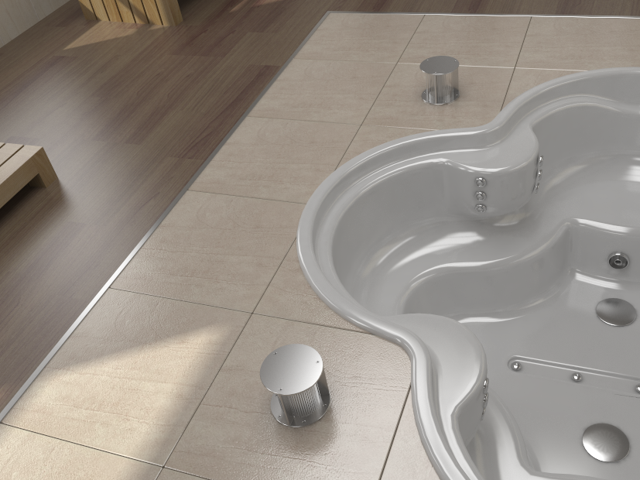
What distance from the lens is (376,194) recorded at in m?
2.45

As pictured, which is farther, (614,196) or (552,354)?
(614,196)

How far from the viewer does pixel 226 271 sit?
2.10 m

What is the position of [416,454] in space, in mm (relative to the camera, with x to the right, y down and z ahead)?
(217, 483, 1529)

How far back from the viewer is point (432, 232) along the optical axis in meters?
2.63

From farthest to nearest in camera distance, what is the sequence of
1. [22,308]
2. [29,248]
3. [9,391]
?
[29,248] > [22,308] > [9,391]

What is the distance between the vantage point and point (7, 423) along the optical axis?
5.84 ft

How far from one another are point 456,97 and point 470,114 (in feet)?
0.44

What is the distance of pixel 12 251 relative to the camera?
2.34 m

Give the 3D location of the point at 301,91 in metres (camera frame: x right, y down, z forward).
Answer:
(-0.08, -0.62, 2.89)

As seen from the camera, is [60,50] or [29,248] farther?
[60,50]

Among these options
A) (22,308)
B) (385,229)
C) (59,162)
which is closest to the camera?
(22,308)

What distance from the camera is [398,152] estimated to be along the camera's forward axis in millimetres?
2462

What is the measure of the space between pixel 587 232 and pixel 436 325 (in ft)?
3.49

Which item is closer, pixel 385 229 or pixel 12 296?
pixel 12 296

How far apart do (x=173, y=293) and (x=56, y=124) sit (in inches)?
52.2

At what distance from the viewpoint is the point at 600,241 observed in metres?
2.60

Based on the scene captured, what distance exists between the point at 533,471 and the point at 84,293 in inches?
55.7

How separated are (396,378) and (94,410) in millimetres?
776

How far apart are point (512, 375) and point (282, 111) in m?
1.36

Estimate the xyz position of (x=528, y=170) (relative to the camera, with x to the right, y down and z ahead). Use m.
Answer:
(0.74, -0.24, 2.40)

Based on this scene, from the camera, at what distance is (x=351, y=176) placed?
7.86 ft

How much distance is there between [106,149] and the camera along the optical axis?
9.06 feet
